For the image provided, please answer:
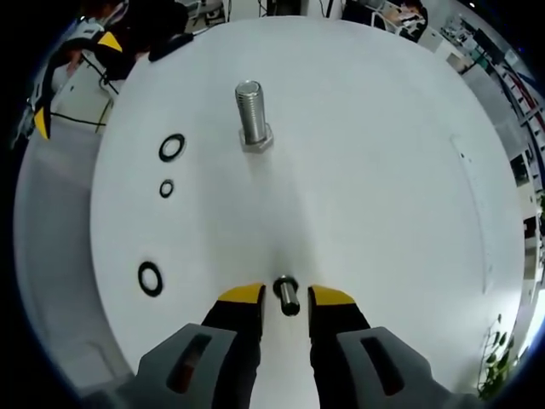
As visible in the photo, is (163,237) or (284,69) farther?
(284,69)

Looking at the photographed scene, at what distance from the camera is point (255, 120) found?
126 mm

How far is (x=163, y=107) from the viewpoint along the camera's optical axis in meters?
0.18

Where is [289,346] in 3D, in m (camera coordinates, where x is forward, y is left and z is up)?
(0.124, -0.009, -0.120)

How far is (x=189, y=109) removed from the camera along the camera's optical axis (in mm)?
175

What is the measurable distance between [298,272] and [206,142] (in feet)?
0.49

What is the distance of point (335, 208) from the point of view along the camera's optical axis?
15.1cm

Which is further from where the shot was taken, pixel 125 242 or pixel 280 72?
pixel 280 72

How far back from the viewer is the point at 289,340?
0.412ft

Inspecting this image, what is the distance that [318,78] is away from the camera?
189 millimetres

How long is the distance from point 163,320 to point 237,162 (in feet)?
0.57

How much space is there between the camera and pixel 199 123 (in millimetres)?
169

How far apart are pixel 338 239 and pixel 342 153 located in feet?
0.27

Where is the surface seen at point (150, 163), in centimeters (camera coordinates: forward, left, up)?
(15.9, 14.3, 5.0)

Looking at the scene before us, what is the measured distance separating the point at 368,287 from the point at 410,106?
26.3 cm

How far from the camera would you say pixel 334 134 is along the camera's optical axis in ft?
0.55
